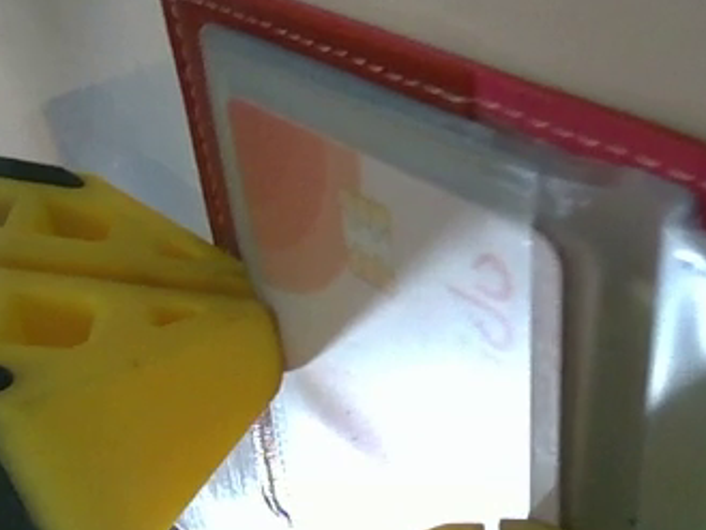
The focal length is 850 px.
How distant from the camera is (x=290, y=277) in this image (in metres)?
0.112

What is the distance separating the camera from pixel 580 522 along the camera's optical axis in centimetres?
8.3

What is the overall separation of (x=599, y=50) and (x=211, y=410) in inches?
2.88

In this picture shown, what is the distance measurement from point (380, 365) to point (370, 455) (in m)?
0.021

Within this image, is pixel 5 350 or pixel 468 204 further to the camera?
pixel 5 350

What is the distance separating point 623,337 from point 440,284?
0.073ft

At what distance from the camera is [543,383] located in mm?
78

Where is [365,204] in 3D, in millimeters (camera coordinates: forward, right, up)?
(90, 2, 6)

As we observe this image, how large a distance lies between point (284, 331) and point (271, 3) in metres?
0.045

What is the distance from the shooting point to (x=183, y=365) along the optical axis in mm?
110

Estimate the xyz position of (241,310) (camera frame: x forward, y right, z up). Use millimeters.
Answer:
(118, -15, -6)

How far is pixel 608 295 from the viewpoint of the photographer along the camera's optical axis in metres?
0.067

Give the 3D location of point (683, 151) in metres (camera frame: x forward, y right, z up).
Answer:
(0.060, 0.025, 0.009)

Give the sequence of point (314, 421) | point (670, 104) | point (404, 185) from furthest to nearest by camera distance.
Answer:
point (314, 421) → point (404, 185) → point (670, 104)

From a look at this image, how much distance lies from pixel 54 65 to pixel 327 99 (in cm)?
11.4

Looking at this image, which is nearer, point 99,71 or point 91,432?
point 91,432

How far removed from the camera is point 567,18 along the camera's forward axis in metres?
0.067

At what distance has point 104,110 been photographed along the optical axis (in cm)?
17.1

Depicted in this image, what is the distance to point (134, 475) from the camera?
109 mm

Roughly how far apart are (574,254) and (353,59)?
0.033 m

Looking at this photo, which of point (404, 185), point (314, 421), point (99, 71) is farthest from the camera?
point (99, 71)

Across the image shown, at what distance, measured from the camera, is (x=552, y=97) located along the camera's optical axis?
6.9 cm
